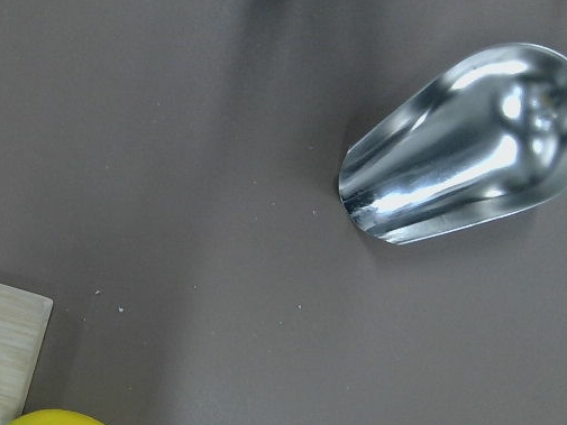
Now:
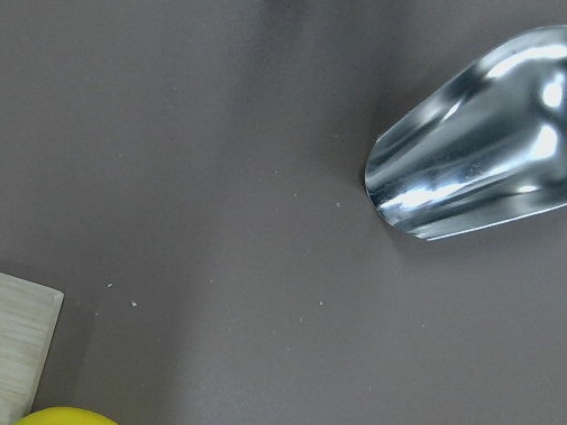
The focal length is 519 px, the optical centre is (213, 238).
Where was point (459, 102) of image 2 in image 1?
[426, 113]
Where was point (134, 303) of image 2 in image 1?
[121, 308]
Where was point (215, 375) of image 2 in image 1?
[199, 377]
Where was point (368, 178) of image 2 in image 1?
[342, 187]
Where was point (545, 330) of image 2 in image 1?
[513, 329]
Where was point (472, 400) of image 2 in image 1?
[446, 398]
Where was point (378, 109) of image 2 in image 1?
[351, 121]
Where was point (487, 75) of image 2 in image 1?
[452, 88]
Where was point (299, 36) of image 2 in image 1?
[275, 54]
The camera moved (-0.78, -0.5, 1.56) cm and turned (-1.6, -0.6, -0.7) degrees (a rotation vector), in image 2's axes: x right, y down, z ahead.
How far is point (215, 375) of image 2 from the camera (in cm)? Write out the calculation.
In image 1: (199, 377)
Lens distortion: small
Without the rotation = (199, 377) rotated by (1.6, 0.6, 0.7) degrees = (203, 361)
Disparity in y = 361 - 375 = -14 px
Pixels from centre = 361 - 238 = 123 px
Depth = (focal length * move down - pixels from centre * move ahead) / disparity = (519 * (-0.5) - 123 * 1.56) / (-14) = (-259.5 - 191.88) / (-14) = -451.38 / (-14) = 32.2 cm
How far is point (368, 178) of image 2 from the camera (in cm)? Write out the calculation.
In image 1: (342, 187)
Lens distortion: small
Without the rotation = (342, 187) rotated by (1.6, 0.6, 0.7) degrees = (349, 174)
Disparity in x = 349 - 368 = -19 px
Pixels from centre = 349 - 213 = 136 px
Depth = (focal length * move right - pixels from centre * move ahead) / disparity = (519 * (-0.78) - 136 * 1.56) / (-19) = (-404.82 - 212.16) / (-19) = -616.98 / (-19) = 32.5 cm
